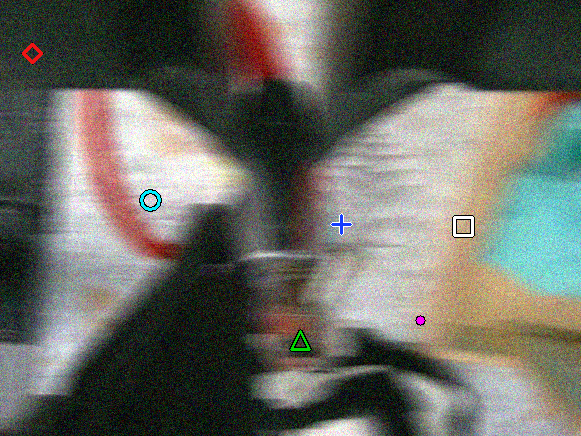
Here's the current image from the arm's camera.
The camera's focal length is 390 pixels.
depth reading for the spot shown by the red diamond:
0.03 m.
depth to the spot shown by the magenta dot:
0.48 m.
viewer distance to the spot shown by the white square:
0.41 m.
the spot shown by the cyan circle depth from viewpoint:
0.42 m.
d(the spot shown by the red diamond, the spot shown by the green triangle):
0.08 m.
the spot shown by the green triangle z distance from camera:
0.10 m.
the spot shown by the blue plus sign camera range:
0.44 m.
